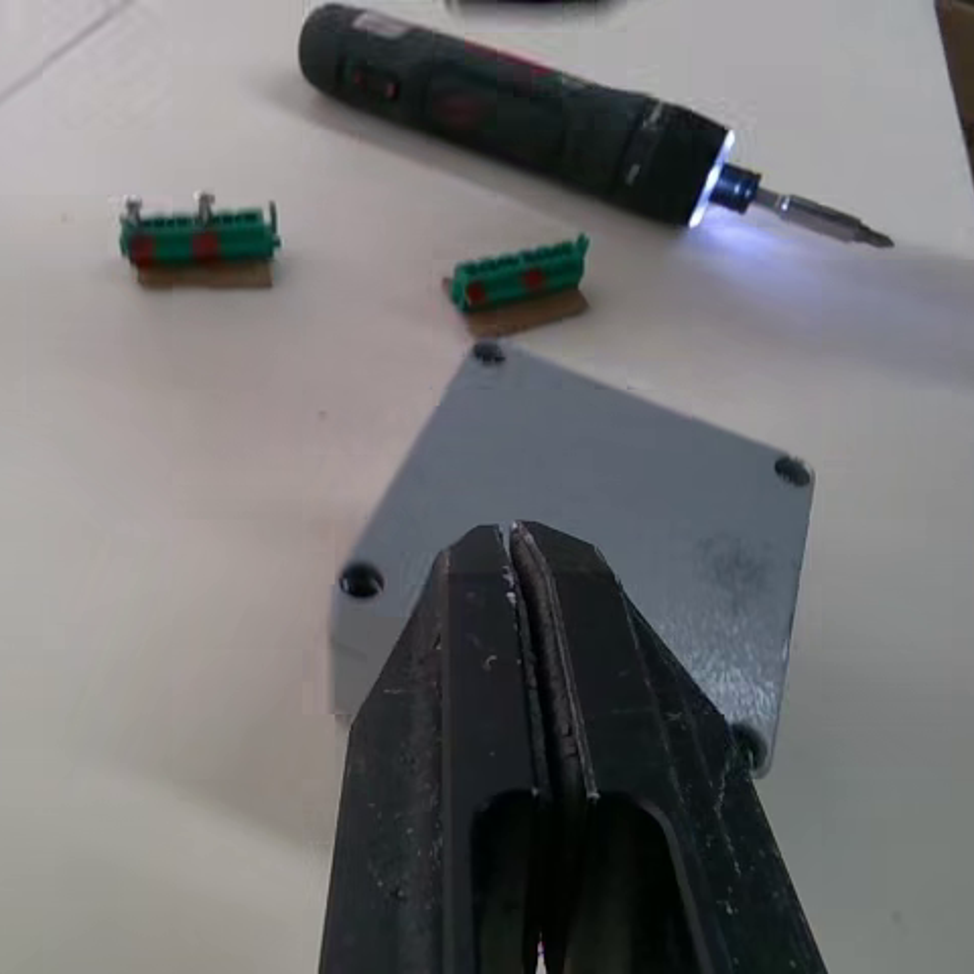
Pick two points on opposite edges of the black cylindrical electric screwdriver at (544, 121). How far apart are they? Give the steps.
Actual size ≈ 23.6 cm
Edges: (301, 40), (881, 233)
Size in pixels = √((881 - 301)² + (233 - 40)²) = 611 px
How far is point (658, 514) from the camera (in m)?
0.149
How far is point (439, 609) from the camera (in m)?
0.072
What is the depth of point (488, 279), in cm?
24.4
